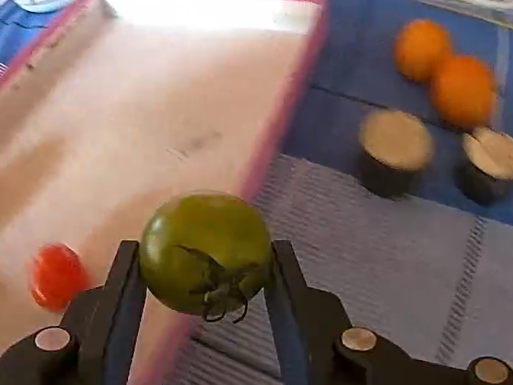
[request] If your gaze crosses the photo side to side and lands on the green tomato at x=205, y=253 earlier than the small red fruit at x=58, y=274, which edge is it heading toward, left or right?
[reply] Left.
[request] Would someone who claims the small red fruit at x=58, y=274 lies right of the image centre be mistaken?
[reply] Yes.
